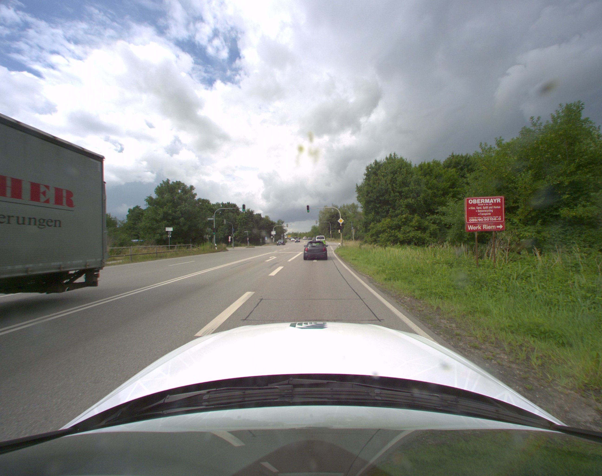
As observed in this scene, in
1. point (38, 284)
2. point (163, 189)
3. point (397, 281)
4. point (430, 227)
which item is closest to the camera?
point (38, 284)

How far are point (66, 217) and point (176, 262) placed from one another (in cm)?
1116

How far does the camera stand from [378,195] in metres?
24.4

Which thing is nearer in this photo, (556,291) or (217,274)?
(556,291)

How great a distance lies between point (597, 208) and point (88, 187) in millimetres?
16500

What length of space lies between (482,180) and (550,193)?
258 centimetres

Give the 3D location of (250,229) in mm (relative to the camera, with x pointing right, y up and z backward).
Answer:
(-16515, 2241, -68569)

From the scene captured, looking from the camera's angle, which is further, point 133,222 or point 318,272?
point 318,272

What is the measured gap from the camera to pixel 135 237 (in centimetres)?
755

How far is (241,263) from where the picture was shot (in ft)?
48.0

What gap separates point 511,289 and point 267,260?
1345 centimetres

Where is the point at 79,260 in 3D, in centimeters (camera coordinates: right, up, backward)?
(-559, -57, -557)

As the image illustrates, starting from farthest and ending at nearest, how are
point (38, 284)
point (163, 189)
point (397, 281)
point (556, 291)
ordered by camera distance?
point (163, 189)
point (397, 281)
point (38, 284)
point (556, 291)

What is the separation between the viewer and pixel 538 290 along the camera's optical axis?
429 cm

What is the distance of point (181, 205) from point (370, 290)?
32.7 metres

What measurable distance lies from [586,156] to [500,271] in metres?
6.84

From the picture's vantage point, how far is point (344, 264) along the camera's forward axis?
1311 cm

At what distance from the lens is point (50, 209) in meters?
5.05

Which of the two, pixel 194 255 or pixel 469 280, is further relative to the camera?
pixel 194 255

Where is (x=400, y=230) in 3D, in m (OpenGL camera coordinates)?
(9.82, 0.67, -23.32)

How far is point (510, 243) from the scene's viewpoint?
10.6 meters

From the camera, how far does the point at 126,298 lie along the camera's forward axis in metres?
6.10

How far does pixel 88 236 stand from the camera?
597cm
